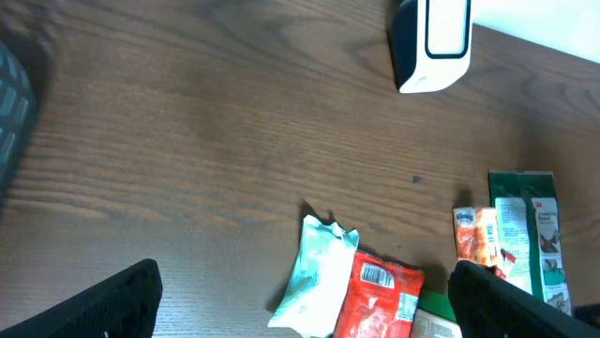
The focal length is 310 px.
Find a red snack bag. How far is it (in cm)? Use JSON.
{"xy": [384, 285], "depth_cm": 36.2}
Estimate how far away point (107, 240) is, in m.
0.307
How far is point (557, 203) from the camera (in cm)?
50.1
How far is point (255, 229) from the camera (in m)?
0.354
